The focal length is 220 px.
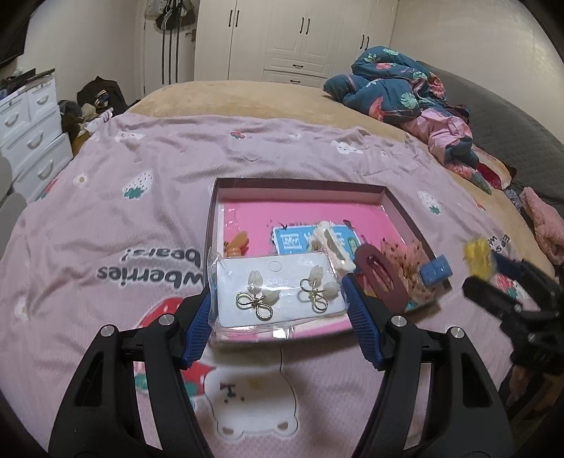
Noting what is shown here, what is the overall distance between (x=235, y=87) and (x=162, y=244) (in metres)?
1.159

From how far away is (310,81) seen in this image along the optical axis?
2.219 m

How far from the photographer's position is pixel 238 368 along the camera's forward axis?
0.537ft

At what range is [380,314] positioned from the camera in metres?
0.080

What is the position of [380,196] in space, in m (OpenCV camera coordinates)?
(0.187, -0.053, 0.381)

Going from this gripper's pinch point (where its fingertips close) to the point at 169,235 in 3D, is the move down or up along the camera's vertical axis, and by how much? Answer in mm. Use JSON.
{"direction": "up", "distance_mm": 21}

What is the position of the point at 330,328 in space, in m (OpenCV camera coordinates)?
(0.050, 0.108, 0.204)

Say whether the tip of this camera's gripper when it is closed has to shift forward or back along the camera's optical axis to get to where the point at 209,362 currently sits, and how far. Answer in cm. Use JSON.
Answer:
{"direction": "forward", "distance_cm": 3.2}

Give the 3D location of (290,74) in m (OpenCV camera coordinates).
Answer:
(0.108, -1.771, 2.120)

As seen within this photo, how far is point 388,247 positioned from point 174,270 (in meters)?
0.266

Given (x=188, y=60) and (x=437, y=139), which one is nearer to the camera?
(x=437, y=139)

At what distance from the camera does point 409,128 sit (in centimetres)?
93.9

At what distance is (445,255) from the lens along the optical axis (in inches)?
12.13

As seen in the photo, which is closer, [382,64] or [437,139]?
[437,139]

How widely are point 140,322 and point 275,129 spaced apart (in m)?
0.528

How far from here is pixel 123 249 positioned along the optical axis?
220mm

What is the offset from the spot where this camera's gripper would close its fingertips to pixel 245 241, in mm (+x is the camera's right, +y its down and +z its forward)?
(-43, -14, 126)

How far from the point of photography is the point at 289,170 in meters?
0.386

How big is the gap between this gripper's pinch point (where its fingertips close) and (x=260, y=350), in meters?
0.099

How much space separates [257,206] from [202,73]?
8.073ft

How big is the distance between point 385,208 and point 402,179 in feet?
0.520

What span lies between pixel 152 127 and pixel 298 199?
46.6cm

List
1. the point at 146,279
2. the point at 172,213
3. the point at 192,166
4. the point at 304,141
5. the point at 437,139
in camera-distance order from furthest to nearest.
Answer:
the point at 437,139 > the point at 304,141 > the point at 192,166 > the point at 172,213 > the point at 146,279

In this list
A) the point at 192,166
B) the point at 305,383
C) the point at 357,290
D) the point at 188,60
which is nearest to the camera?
the point at 357,290

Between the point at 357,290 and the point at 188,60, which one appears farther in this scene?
the point at 188,60

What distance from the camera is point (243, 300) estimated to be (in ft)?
0.330

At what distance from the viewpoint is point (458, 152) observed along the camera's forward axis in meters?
0.668
